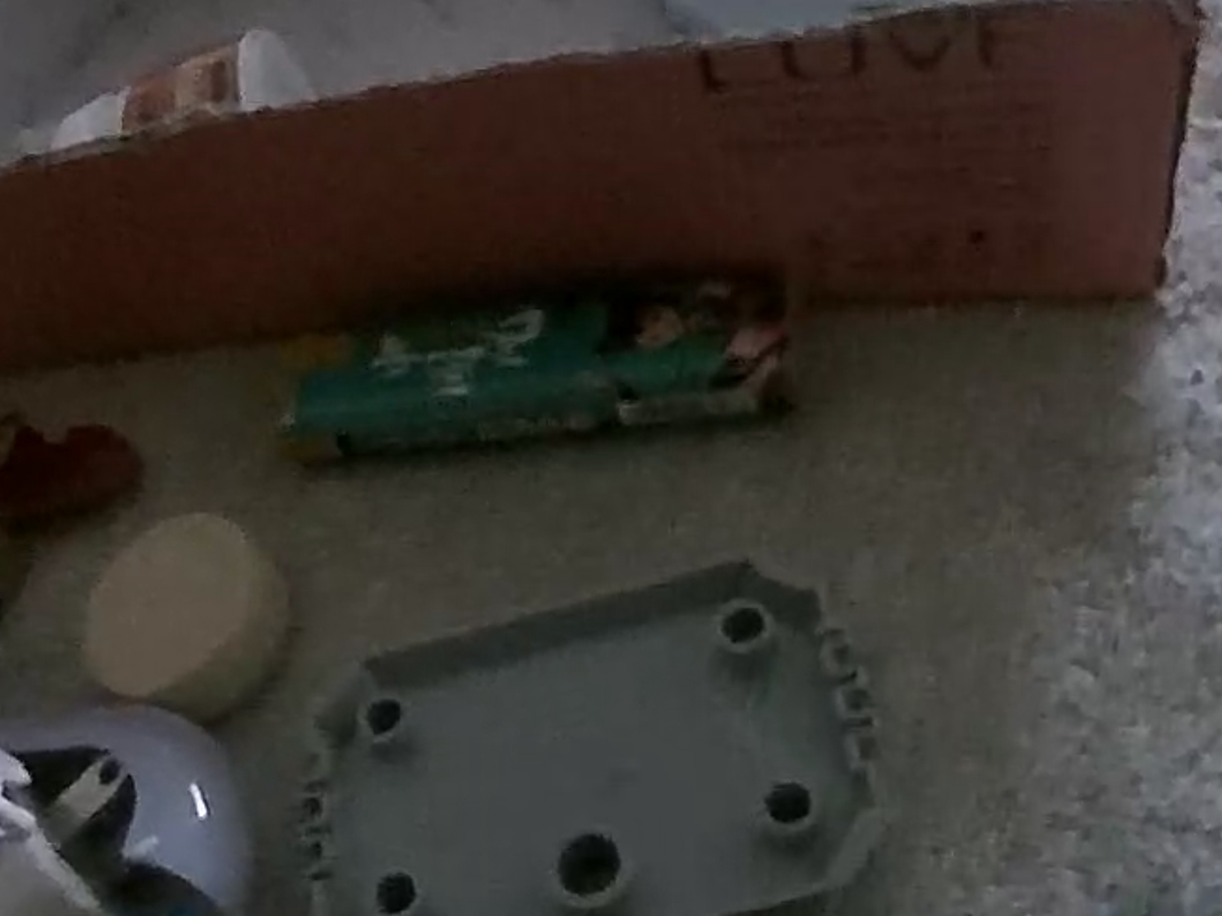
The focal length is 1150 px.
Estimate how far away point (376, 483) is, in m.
0.168
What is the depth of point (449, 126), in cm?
14.3
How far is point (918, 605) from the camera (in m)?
0.139
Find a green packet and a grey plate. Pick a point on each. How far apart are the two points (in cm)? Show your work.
Green packet: at (661, 355), depth ~ 15.5 cm
Grey plate: at (641, 763), depth ~ 13.5 cm
Difference across the image ~ 5.3 cm
Depth difference = 15.5 - 13.5 = 2.0 cm
Total distance = sqrt(difference across the image**2 + depth difference**2) = sqrt(5.3**2 + 2.0**2) = 5.7 cm
